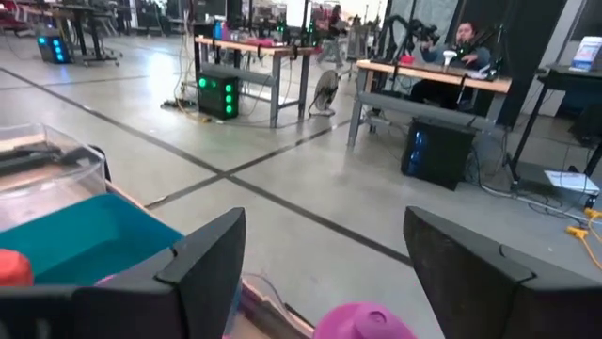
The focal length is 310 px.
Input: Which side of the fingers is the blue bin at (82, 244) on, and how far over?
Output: 29.6 centimeters left, roughly.
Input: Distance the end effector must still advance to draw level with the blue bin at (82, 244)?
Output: 24.1 centimeters from the fingertips.
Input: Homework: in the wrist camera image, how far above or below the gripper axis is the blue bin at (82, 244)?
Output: Roughly 18.0 centimeters down.
